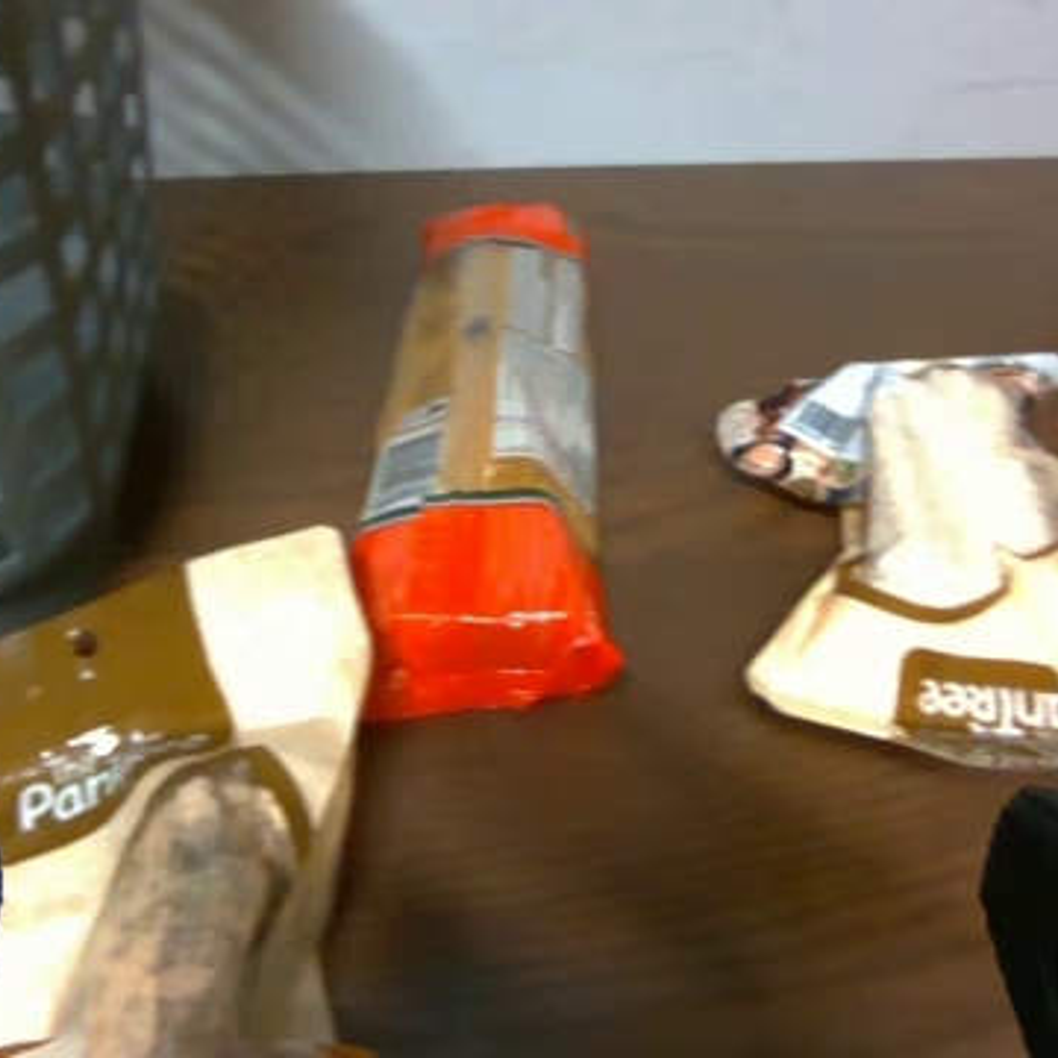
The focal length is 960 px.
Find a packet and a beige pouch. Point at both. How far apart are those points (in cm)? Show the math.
Packet: pixel (474, 542), depth ≈ 28.7 cm
Beige pouch: pixel (988, 642), depth ≈ 28.0 cm
Offset across the image ≈ 15.4 cm
Depth offset = 28.7 − 28.0 = 0.7 cm
Distance = √(offset across the image² + depth offset²) = √(15.4² + 0.7²) = 15.4 cm
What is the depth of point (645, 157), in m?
0.606
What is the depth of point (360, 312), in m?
0.454
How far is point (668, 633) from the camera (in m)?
0.311
